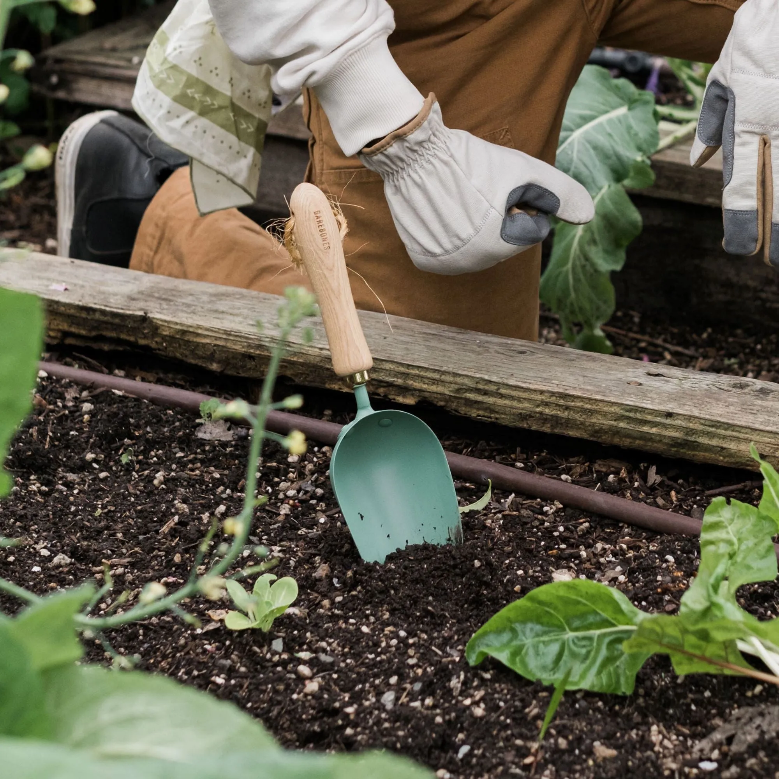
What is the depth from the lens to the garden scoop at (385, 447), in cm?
172.8
